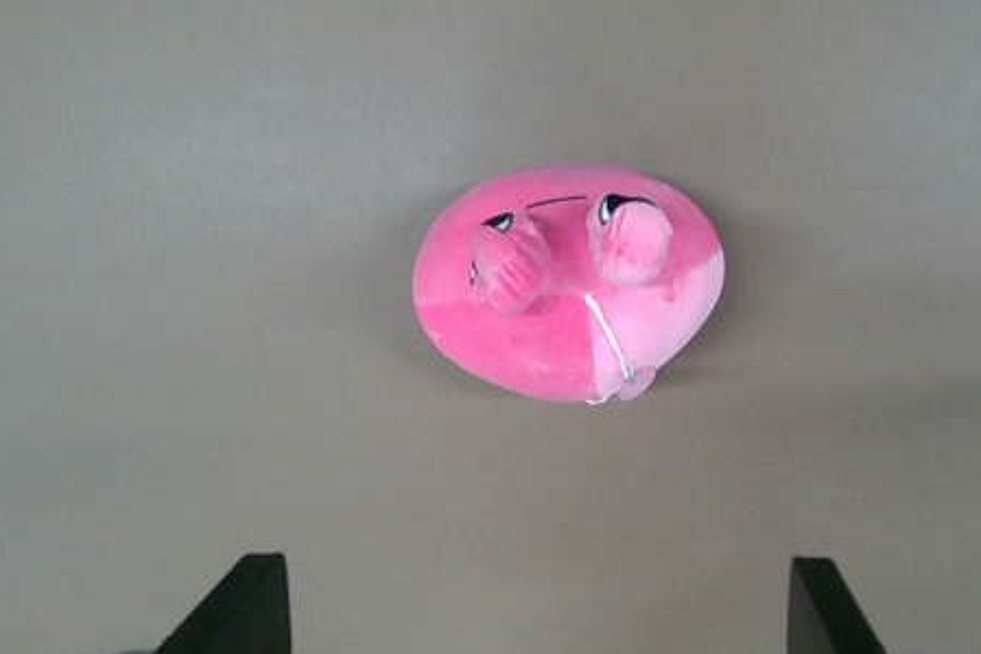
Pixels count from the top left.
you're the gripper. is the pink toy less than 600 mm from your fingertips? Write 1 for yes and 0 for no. 1
